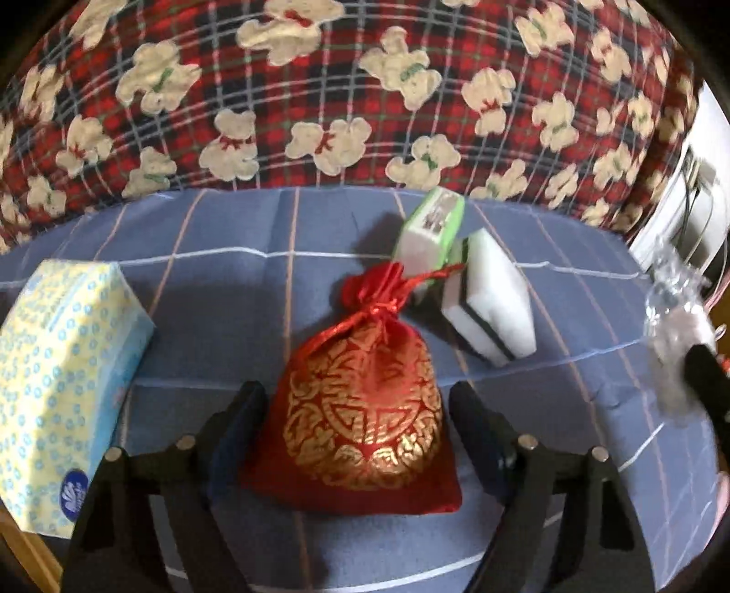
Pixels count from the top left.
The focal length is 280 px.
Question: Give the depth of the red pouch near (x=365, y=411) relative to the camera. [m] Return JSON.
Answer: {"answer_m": 0.086}

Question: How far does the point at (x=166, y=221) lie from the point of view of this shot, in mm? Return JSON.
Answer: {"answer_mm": 184}

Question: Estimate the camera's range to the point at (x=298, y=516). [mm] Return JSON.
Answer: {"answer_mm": 87}

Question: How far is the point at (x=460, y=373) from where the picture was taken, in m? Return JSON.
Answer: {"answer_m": 0.137}

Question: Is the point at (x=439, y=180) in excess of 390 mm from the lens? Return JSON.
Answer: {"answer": false}

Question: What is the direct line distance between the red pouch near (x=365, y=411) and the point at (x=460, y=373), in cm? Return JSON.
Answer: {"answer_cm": 7.3}

